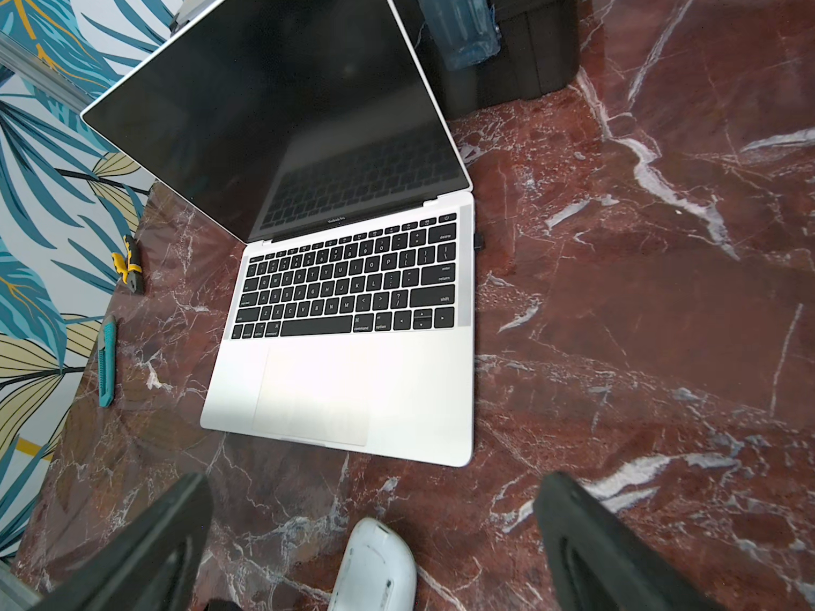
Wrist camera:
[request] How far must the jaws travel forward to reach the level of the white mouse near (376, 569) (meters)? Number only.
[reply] 0.071
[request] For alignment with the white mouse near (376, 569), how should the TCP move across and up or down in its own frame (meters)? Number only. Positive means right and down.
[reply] (0.002, 0.173)
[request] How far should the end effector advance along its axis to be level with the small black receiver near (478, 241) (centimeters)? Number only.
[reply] 22.8
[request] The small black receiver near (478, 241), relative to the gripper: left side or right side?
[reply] right
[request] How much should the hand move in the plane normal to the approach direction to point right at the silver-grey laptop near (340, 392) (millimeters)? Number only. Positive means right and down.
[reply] (-31, 135)
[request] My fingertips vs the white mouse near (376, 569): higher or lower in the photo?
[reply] higher
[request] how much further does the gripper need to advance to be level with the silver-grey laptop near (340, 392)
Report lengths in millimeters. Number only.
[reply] 184
